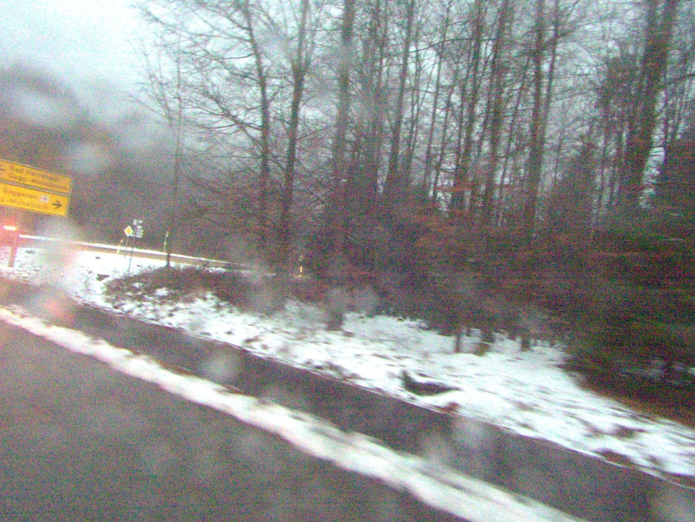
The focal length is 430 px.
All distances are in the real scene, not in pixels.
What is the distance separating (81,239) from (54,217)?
1028 millimetres

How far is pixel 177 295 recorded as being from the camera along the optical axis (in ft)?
40.8

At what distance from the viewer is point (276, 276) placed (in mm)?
18235

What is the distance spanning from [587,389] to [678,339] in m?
1.50

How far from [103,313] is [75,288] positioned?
20.1 feet

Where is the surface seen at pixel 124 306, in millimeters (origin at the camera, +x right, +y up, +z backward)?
(-6158, -1199, -11918)

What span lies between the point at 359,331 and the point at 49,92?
11274mm

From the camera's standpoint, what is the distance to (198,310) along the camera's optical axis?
11257 mm

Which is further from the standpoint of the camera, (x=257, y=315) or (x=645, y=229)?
(x=257, y=315)

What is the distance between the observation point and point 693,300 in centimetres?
612

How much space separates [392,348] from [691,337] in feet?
16.9

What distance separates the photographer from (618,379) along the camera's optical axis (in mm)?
6976

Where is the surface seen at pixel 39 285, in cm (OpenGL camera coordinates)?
(-785, -61, -1104)

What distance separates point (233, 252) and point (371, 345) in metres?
7.17

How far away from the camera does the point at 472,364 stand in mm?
7963

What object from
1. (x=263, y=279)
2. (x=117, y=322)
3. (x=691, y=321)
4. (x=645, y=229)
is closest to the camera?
(x=691, y=321)

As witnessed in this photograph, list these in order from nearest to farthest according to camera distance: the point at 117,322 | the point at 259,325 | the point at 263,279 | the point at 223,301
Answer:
the point at 117,322, the point at 259,325, the point at 223,301, the point at 263,279

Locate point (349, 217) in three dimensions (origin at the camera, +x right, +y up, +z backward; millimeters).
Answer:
(51, 904, -9249)

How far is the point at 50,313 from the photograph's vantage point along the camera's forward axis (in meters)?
7.35

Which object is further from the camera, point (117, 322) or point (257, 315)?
point (257, 315)

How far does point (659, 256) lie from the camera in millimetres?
7581

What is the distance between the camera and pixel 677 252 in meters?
6.50
